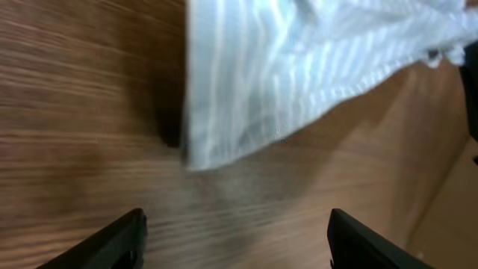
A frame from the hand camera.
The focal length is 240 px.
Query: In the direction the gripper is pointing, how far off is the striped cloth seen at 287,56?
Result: 0.070 metres
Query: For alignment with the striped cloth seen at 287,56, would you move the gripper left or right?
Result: right
